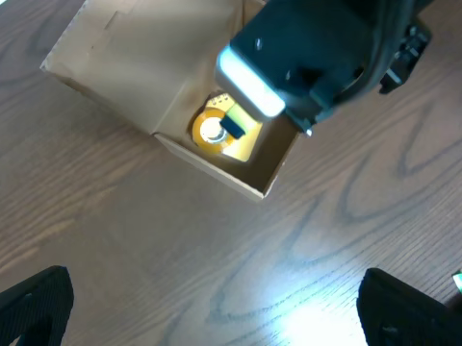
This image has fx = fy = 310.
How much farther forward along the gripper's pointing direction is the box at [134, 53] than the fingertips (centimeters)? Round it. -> 31 centimeters
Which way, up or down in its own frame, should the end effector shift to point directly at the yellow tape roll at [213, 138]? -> down
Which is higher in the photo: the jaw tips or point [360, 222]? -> point [360, 222]
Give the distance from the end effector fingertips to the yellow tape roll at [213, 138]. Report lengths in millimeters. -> 314 millimeters
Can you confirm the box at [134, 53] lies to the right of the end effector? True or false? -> false
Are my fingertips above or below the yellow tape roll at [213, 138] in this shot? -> below
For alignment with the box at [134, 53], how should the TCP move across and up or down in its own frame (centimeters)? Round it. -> left: 9 centimeters, up: 4 centimeters
